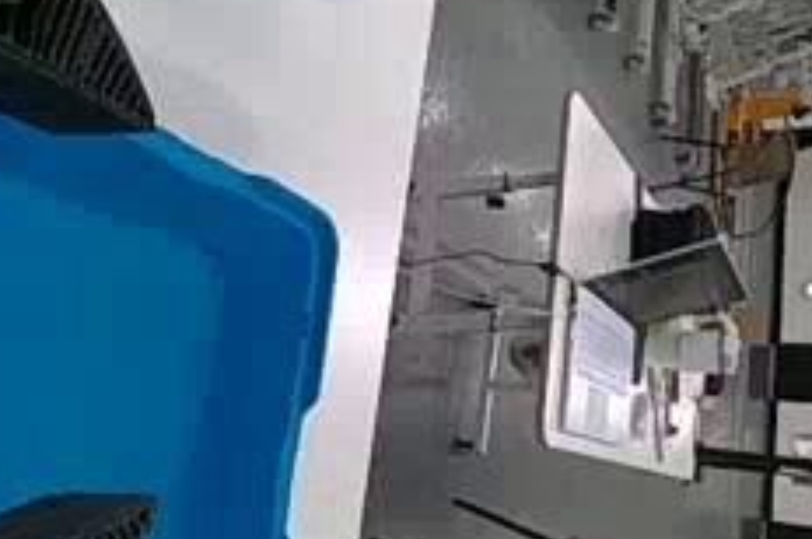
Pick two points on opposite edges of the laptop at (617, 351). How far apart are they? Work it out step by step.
Real span ≈ 35.5 cm
Endpoints: (564, 424), (696, 244)
Span in the image = √((696 − 564)² + (424 − 244)²) = 223 px
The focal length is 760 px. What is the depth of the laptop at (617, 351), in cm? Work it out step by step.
Depth = focal length × real span / span in the image = 760 × 35.5 / 223 = 121.0 cm
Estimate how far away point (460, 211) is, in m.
2.46
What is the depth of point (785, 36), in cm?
482.8
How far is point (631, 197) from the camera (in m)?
1.59
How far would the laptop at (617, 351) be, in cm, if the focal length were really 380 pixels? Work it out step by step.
Depth = focal length × real span / span in the image = 380 × 35.5 / 223 = 60.5 cm
